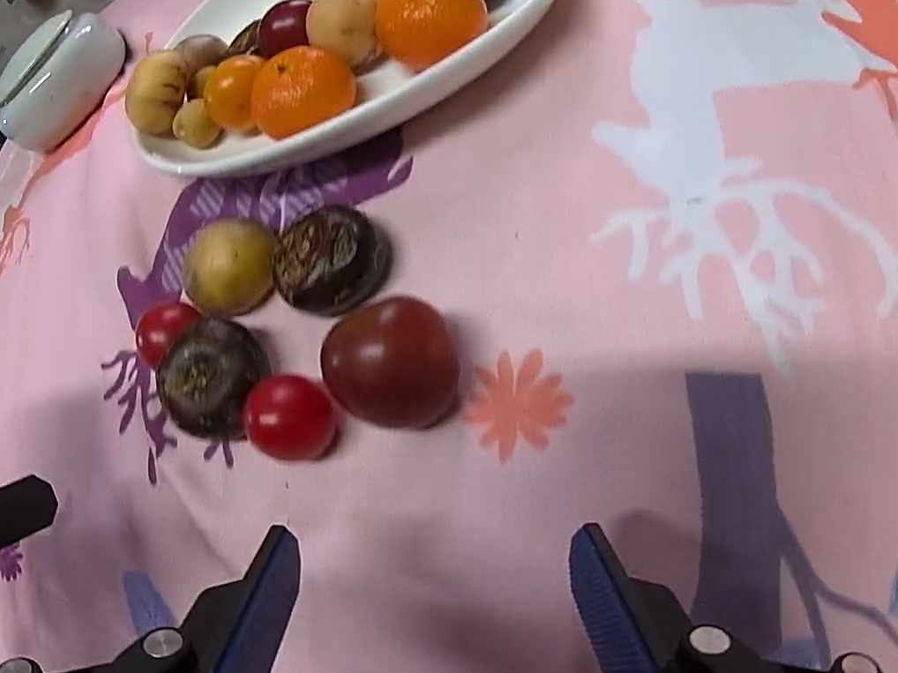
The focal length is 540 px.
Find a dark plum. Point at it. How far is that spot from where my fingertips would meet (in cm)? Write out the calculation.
Where the fingertips would meet: pixel (443, 547), depth ≈ 12.9 cm
Dark plum: pixel (392, 361), depth ≈ 14.5 cm
Forward = object depth − fingertip depth = 14.5 − 12.9 = 1.6 cm
Right of the fingertips ≈ -1.3 cm
Down from the fingertips ≈ -4.7 cm
Total distance = √(forward² + right² + down²) = √(1.6² + (-1.3)² + (-4.7)²) = 5.1 cm
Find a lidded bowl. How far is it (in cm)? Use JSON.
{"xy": [57, 78], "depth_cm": 30.2}
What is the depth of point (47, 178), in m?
0.338
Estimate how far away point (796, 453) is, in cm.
12.4
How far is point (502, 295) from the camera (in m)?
0.169
